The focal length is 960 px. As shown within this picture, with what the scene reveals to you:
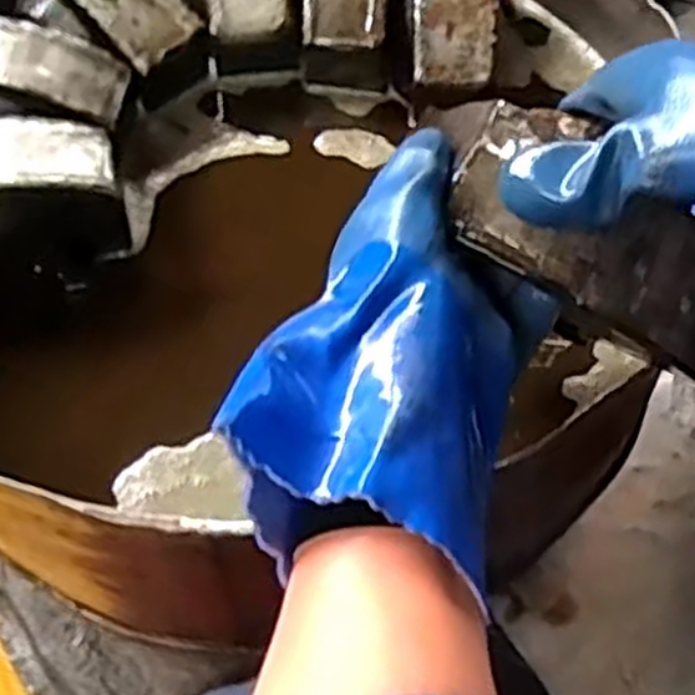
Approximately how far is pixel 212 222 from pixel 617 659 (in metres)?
0.505

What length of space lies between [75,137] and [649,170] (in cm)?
40.9

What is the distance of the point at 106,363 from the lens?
63.8 centimetres

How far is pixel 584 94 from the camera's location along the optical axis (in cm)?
42.7

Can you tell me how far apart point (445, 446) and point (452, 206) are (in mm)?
123

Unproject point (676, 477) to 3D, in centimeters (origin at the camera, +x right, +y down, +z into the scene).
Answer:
(32.0, 12.7, 90.2)

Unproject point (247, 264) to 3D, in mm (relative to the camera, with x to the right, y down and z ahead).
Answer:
(-68, -57, 683)

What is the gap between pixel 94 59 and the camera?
0.682m

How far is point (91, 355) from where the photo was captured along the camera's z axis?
63.7cm

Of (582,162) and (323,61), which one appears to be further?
(323,61)

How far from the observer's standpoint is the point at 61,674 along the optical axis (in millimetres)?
846

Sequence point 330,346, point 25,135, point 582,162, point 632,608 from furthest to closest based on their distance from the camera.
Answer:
point 632,608, point 25,135, point 582,162, point 330,346

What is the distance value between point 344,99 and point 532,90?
0.484 ft

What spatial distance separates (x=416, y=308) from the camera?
1.139 ft

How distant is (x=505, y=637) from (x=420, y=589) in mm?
566

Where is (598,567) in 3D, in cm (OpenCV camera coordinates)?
(23.0, 20.2, 86.0)

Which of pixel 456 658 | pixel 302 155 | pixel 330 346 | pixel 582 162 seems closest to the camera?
pixel 456 658

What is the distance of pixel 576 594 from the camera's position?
2.772 ft

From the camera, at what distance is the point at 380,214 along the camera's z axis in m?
0.386

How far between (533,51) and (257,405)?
0.553 m

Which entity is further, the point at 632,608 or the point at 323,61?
the point at 632,608

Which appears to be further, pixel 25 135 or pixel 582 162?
pixel 25 135

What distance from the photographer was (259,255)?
68.7 cm
